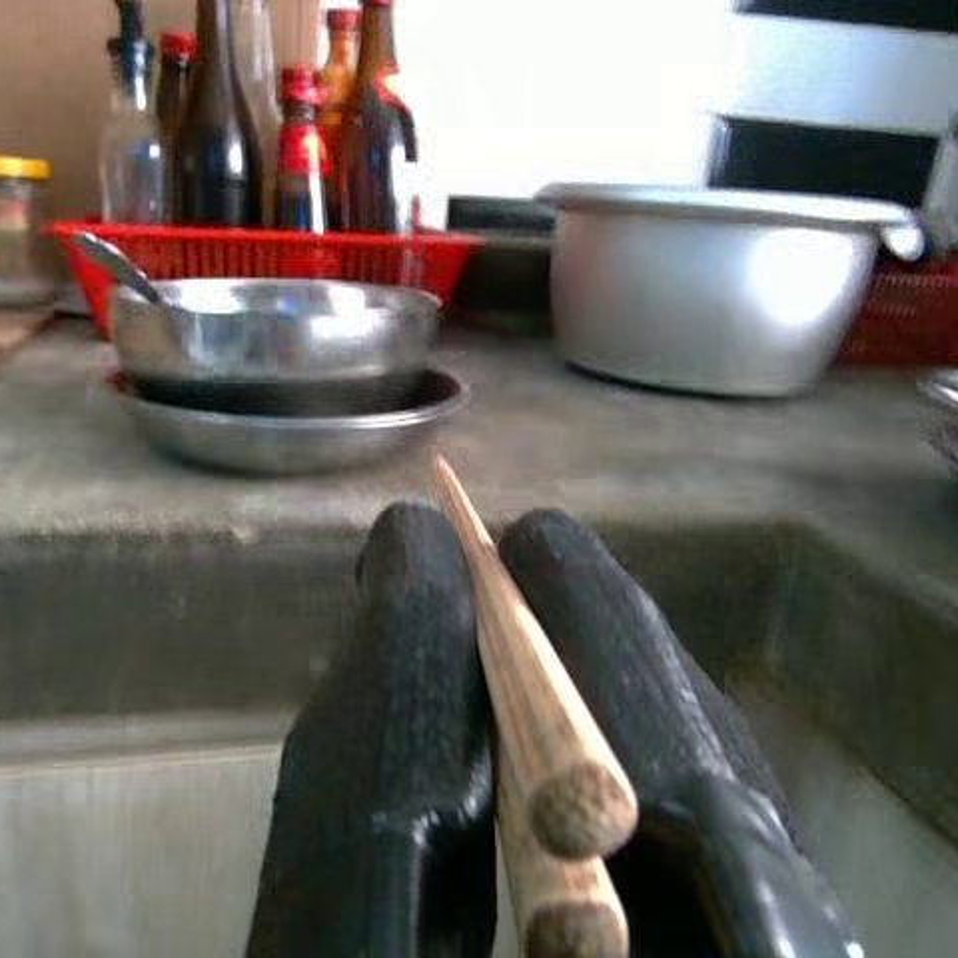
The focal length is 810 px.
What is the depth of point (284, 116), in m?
0.59
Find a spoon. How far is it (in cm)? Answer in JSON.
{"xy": [100, 250], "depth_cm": 28.1}
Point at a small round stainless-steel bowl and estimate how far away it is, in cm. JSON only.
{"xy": [226, 440], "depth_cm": 30.4}
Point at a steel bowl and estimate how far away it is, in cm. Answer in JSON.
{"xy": [256, 348], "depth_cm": 30.9}
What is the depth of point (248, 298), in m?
0.42
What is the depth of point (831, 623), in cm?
30.7
